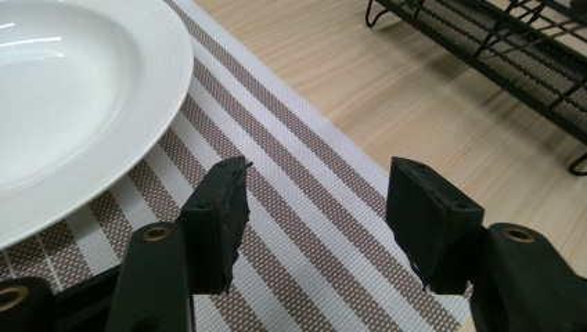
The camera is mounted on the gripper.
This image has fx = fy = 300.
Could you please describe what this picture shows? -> A black two-fingered gripper is held open over a striped placemat on a light wood-grain surface, with a white plate on the left and a black wire rack at the upper right.
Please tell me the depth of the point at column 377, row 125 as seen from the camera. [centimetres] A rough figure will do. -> 20 centimetres
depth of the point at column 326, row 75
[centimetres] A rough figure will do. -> 22 centimetres
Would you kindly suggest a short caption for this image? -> Open gripper above a tabletop setting
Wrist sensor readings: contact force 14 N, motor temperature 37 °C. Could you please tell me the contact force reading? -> 14 N
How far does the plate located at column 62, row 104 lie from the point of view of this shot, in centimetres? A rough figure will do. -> 18 centimetres
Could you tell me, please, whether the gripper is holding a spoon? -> No, it isn't.
